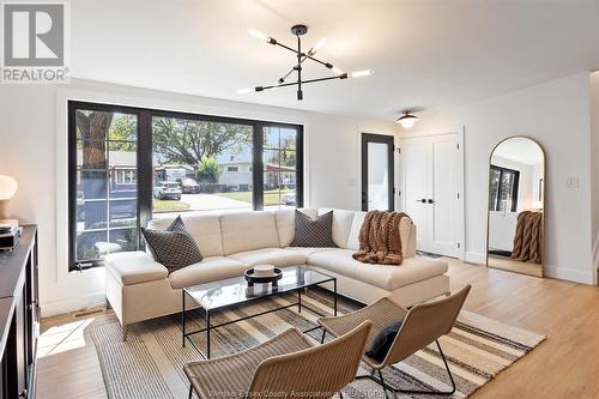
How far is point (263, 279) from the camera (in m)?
2.703
